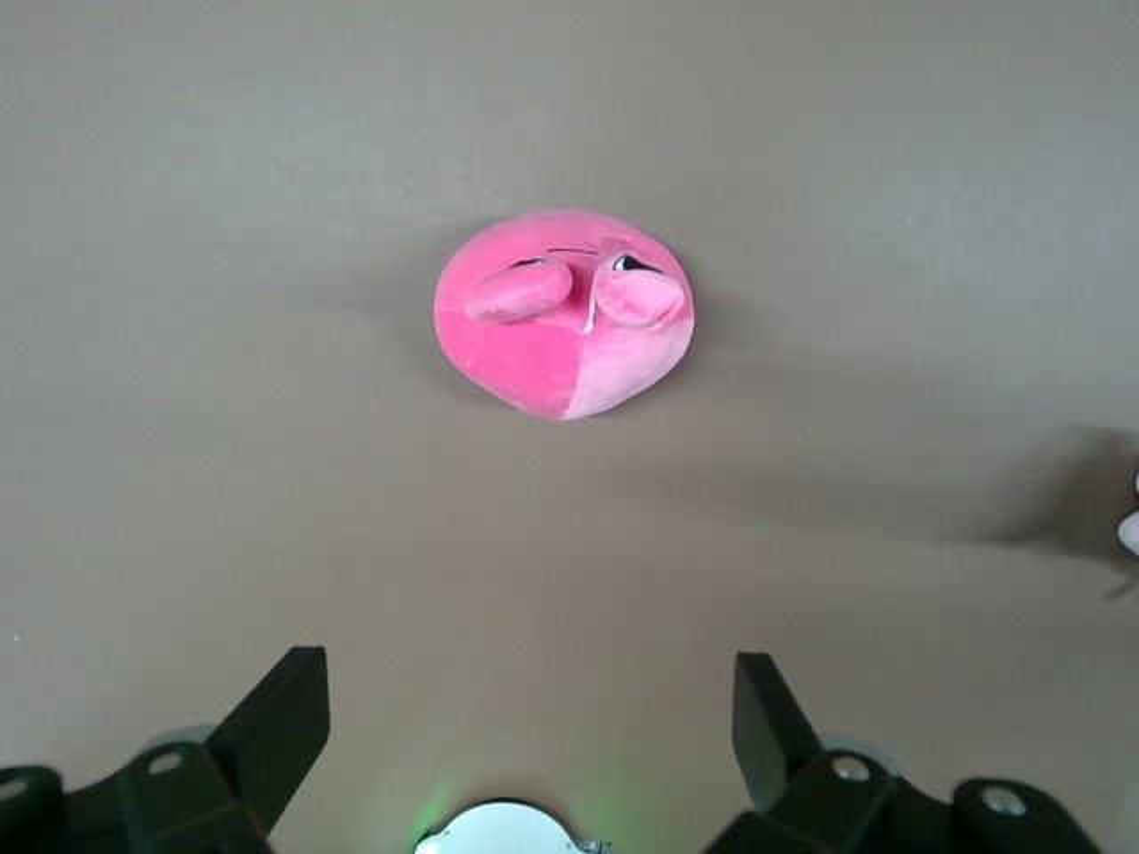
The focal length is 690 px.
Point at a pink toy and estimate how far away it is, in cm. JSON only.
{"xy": [563, 310], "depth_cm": 42.2}
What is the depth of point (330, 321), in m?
0.578
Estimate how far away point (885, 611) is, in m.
0.631
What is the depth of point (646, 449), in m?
0.599
